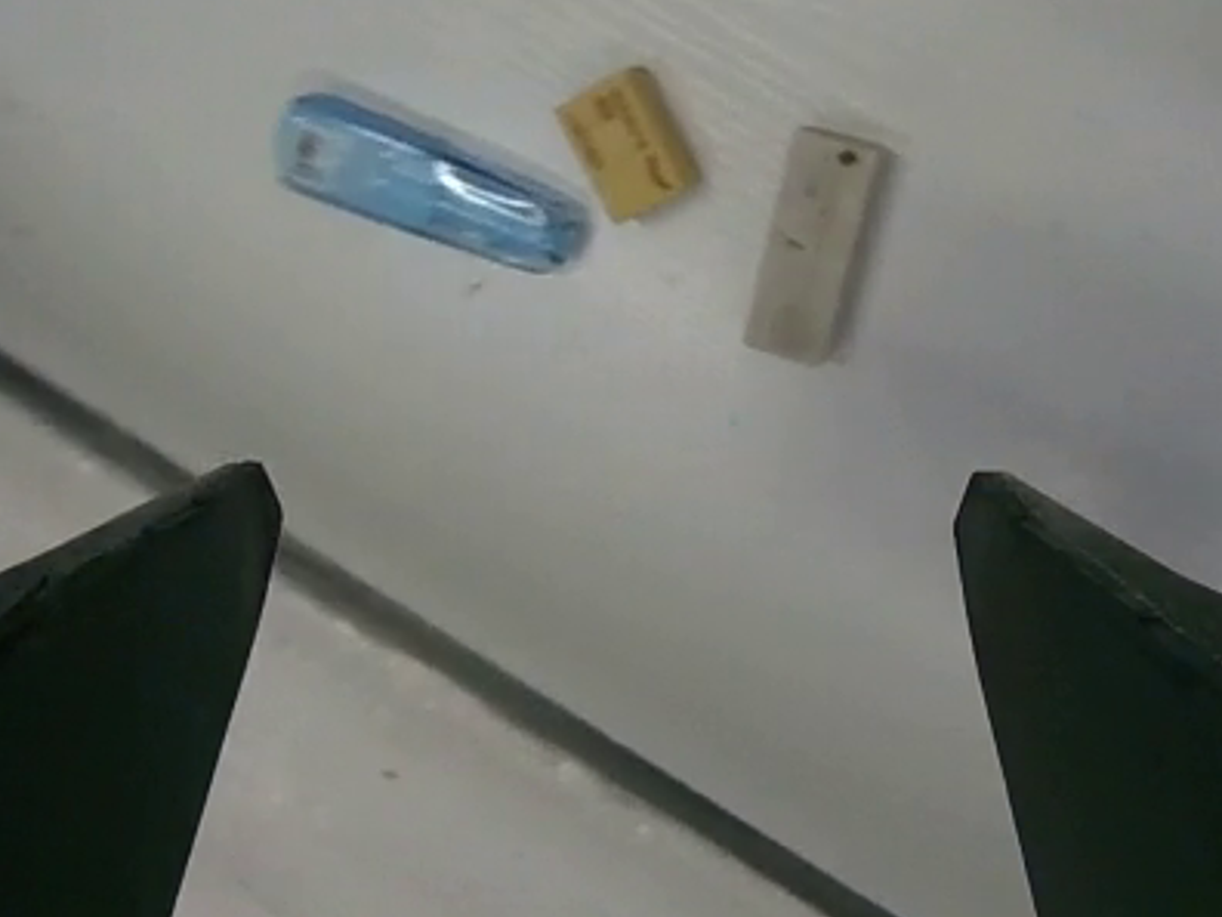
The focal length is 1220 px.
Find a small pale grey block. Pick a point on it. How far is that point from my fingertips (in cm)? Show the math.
Where the fingertips would meet: at (609, 499), depth ≈ 14.9 cm
Small pale grey block: at (810, 267), depth ≈ 28.6 cm
Forward = object depth - fingertip depth = 28.6 - 14.9 = 13.7 cm
Right of the fingertips ≈ 4.2 cm
Down from the fingertips ≈ -3.7 cm
Straight-line distance = sqrt(forward^2 + right^2 + down^2) = sqrt(13.7^2 + 4.2^2 + (-3.7)^2) = 14.8 cm
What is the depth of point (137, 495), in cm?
39.0
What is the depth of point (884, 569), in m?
0.311
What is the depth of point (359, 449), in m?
0.358
